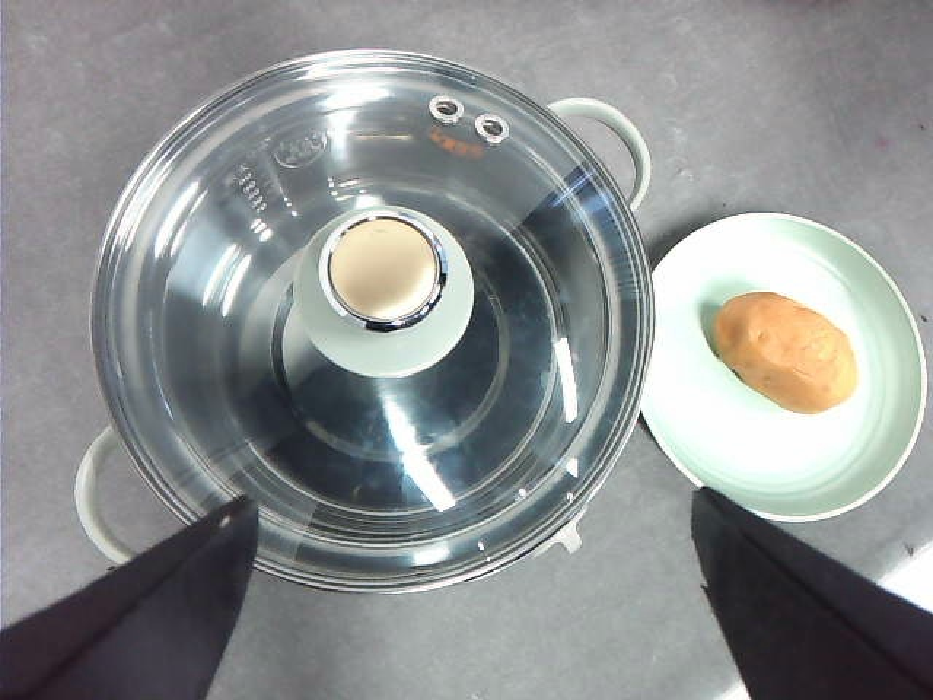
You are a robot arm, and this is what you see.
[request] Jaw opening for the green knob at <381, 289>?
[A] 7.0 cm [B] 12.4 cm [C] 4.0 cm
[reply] A
